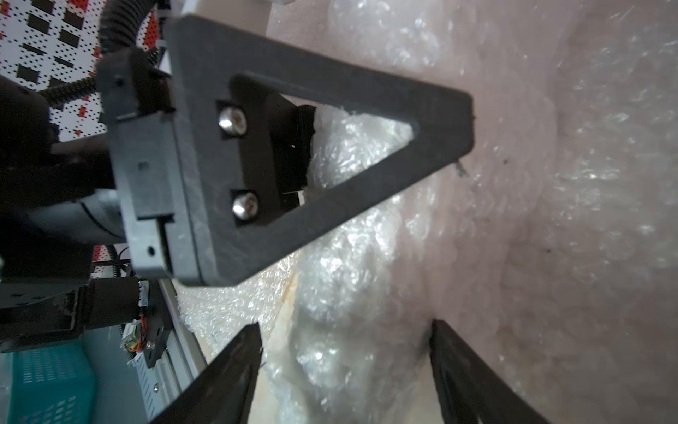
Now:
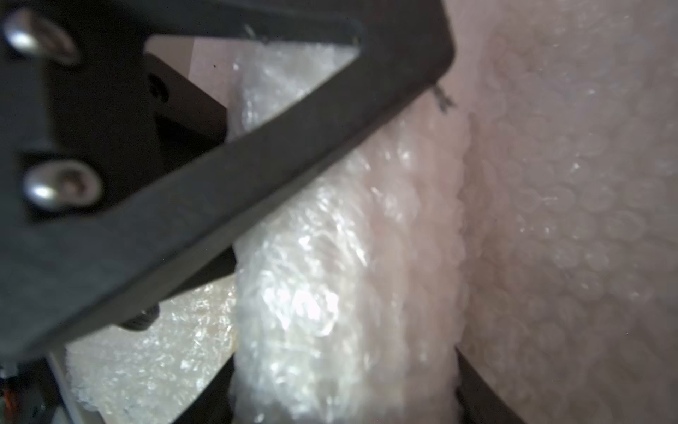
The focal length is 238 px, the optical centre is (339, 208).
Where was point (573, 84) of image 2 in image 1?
[563, 81]
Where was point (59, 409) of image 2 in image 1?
[172, 332]
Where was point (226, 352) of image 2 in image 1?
[279, 298]
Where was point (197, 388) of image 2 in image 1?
[258, 321]
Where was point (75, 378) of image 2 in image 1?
[182, 309]
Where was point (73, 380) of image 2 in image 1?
[181, 310]
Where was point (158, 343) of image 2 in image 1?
[234, 290]
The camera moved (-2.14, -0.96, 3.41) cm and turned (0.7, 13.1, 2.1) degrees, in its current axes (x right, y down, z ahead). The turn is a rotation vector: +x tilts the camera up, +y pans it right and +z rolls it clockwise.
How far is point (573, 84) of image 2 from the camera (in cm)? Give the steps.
Match in image 1: (563, 81)
Lens distortion: small, but non-square pixels can throw off triangulation
Depth ≈ 9.7 cm
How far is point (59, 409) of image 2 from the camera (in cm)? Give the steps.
Match in image 1: (172, 332)
Lens distortion: small, but non-square pixels can throw off triangulation
Depth ≈ 20.7 cm
